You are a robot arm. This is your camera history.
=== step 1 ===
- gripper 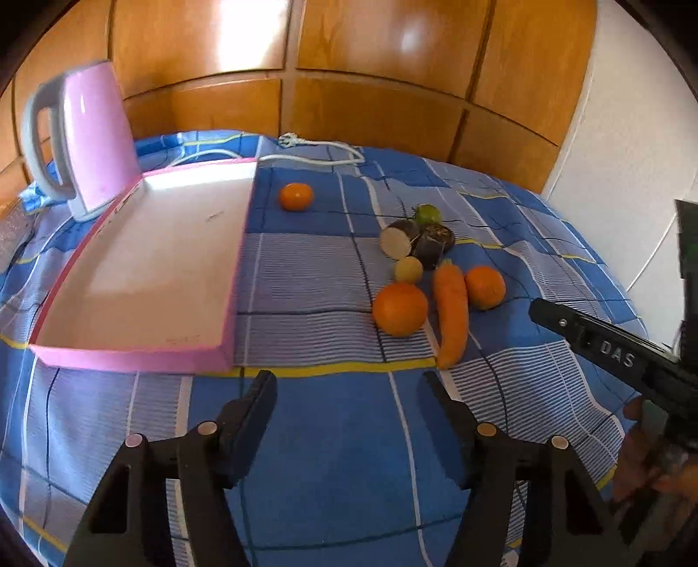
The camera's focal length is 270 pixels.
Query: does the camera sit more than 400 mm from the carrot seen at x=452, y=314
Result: no
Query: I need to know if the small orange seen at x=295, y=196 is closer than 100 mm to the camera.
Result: no
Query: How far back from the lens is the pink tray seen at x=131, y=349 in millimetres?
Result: 113 mm
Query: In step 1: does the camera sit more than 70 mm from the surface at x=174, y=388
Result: yes
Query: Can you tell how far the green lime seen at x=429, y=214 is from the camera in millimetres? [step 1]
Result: 290 mm
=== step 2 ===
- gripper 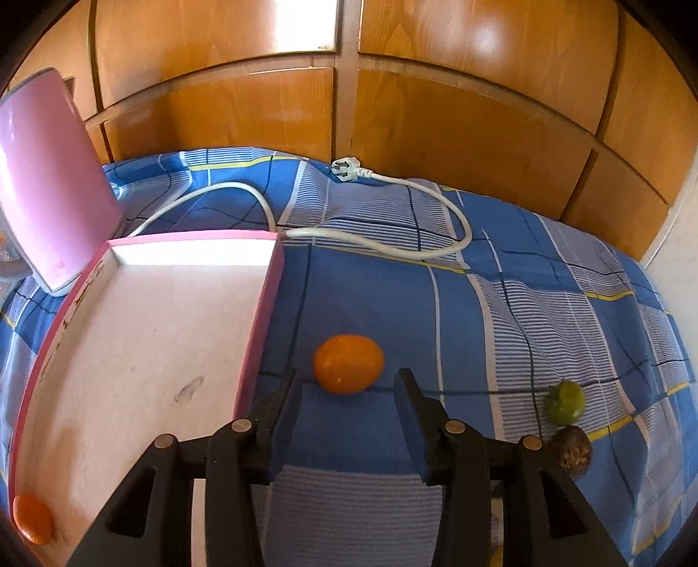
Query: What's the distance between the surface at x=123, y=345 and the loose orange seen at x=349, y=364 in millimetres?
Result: 164 mm
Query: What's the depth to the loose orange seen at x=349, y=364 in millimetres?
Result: 133 mm
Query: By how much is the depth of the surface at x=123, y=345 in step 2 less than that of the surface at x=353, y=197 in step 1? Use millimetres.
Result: 183 mm
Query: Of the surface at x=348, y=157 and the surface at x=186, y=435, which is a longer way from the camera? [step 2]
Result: the surface at x=348, y=157
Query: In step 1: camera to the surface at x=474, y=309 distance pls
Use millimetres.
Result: 220 mm
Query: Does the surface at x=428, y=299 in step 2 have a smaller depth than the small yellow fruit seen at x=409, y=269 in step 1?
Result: yes
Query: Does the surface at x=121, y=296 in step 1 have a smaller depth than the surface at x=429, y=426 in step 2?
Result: no
